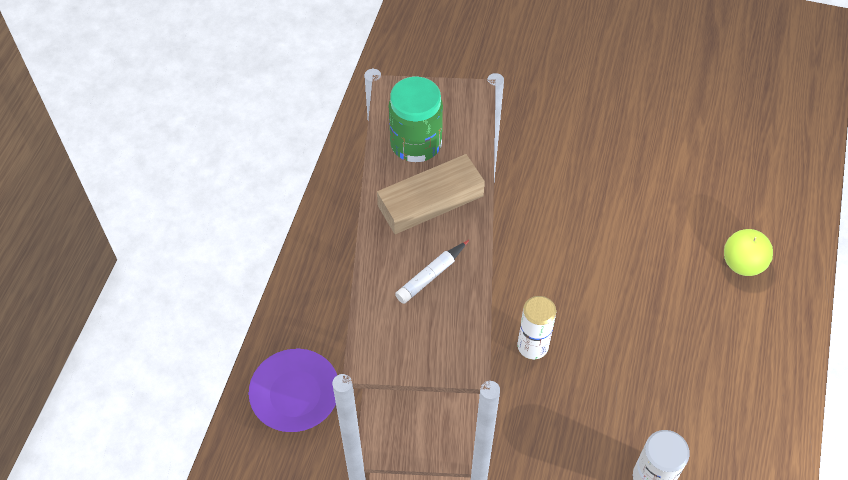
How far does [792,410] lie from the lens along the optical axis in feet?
5.77

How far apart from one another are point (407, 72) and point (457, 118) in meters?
0.79

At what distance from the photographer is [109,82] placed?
325.3 cm

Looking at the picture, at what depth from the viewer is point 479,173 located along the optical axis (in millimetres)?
1335

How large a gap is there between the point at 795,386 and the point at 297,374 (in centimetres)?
83.4

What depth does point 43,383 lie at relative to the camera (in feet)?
8.70

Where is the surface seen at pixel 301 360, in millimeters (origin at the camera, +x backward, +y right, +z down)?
(-1795, -206, 203)

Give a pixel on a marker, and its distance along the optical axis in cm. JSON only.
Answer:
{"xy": [429, 273], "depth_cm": 123.9}

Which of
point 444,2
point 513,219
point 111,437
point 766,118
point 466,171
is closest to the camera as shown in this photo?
point 466,171

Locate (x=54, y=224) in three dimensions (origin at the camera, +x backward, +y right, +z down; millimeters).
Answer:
(-2521, -874, -37)

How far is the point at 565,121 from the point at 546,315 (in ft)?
1.72

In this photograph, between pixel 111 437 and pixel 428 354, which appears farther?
pixel 111 437

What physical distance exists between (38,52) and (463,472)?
8.042 ft

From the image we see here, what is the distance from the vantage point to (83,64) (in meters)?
3.29

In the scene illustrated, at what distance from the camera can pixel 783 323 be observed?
1.85 metres

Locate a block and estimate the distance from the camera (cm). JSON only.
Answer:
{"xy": [430, 193], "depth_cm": 128.1}

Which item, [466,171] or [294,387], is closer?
[466,171]

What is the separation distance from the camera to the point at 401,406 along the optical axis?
1459 mm

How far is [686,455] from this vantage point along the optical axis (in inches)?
62.59
